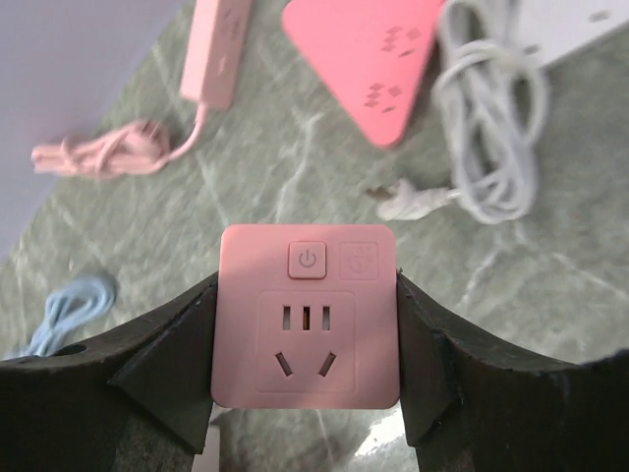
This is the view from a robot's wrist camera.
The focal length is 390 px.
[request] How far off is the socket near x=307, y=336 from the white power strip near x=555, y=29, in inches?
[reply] 10.1 in
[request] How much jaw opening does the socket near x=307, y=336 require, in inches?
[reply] 2.3 in
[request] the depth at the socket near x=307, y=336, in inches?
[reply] 4.8 in
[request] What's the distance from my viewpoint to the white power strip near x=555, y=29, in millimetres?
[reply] 244 mm
